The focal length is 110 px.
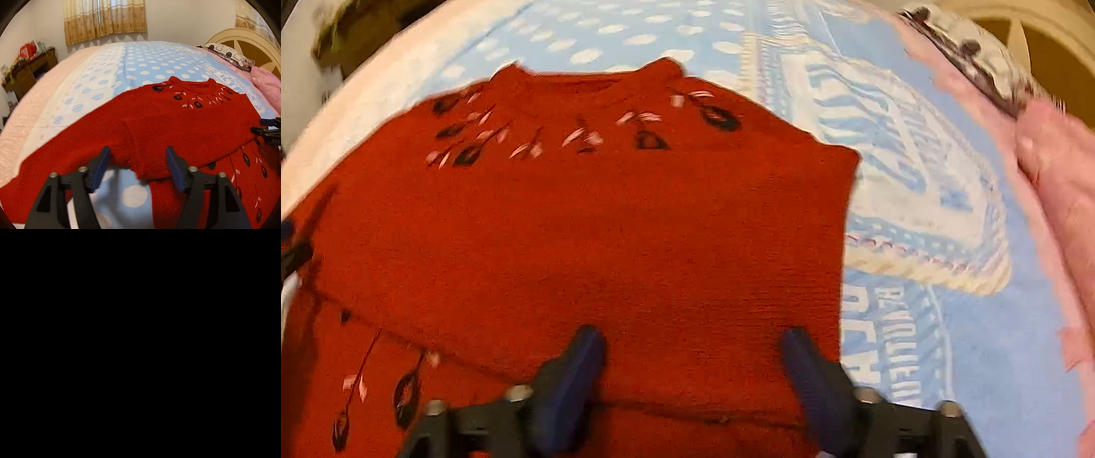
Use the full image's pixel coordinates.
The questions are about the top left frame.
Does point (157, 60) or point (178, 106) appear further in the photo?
point (157, 60)

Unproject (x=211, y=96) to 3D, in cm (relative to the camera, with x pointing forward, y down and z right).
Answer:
(24.1, -5.0, 19.1)

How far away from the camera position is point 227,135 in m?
0.147

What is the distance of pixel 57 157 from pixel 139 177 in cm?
13.2

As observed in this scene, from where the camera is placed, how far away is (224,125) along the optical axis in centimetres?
16.5

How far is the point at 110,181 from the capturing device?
0.374ft

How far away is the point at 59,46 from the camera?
53.74 inches

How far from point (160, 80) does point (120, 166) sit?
0.252 metres

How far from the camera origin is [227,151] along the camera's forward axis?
0.407 ft

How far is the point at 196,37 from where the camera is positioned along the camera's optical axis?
146.1 cm

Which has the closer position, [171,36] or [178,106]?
[178,106]

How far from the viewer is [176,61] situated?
17.02 inches

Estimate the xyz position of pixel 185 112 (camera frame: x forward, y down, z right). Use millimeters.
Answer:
(189, -5, 83)

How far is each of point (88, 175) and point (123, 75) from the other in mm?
296

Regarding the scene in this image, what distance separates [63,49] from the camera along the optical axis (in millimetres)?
1427

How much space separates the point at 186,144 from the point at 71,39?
2271 millimetres

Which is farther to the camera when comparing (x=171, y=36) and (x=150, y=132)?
(x=171, y=36)
